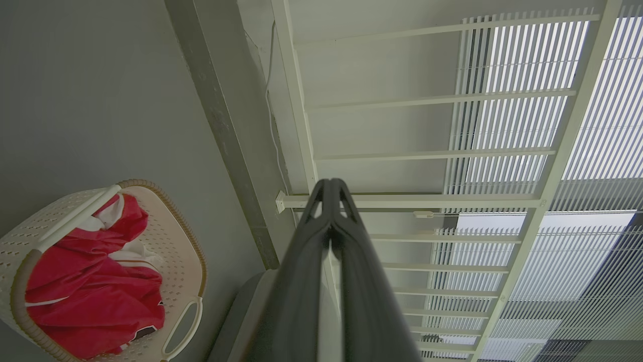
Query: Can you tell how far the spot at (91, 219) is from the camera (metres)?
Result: 0.323 m, roughly.
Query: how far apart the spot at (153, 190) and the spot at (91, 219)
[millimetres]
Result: 85 mm
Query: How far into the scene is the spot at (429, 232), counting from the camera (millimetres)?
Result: I'd say 1111 mm.
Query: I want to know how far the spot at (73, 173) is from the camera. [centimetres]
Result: It's about 38.1 cm away.
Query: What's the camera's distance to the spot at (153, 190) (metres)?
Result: Maybe 0.380 m.
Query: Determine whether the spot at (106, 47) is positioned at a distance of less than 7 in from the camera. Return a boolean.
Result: False
